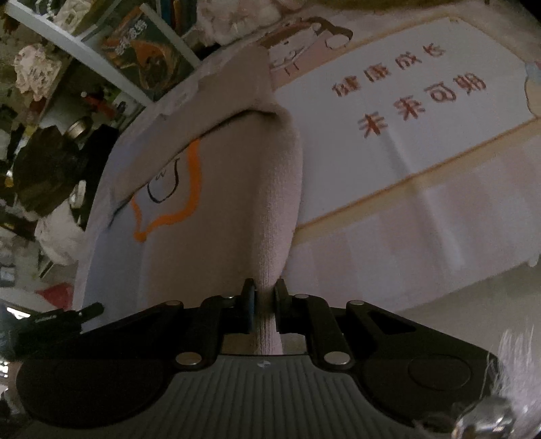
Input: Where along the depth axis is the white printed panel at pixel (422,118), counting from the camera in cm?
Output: 15.6 cm
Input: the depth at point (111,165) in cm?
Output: 58.5 cm
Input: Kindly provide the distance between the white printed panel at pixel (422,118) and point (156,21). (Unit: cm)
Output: 56.9 cm
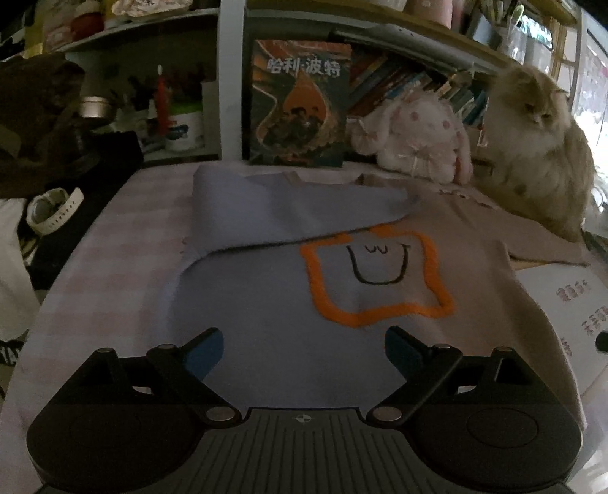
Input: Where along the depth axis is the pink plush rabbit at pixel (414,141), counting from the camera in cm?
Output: 45.7 cm
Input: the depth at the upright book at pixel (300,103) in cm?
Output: 42.4 cm
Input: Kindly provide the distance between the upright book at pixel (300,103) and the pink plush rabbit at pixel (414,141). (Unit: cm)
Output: 21.4 cm
